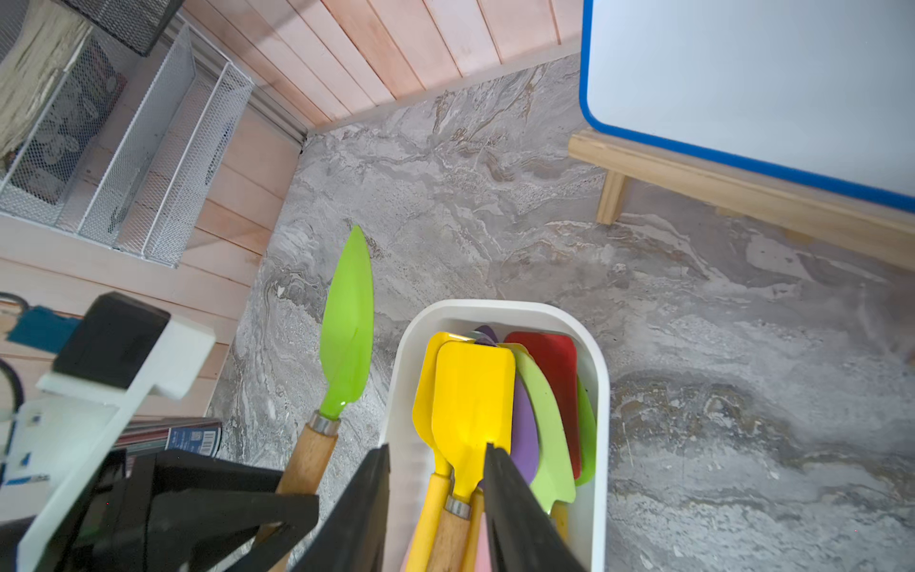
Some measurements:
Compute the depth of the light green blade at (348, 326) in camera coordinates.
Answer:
Approximately 7.6 in
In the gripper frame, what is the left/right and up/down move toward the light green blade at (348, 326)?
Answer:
Left by 2.2 in and down by 0.8 in
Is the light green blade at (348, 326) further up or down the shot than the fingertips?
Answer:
Up
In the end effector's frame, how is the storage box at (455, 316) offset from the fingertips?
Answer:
Right by 0.5 in, down by 2.5 in and forward by 6.9 in
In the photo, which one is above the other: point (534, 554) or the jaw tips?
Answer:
The jaw tips
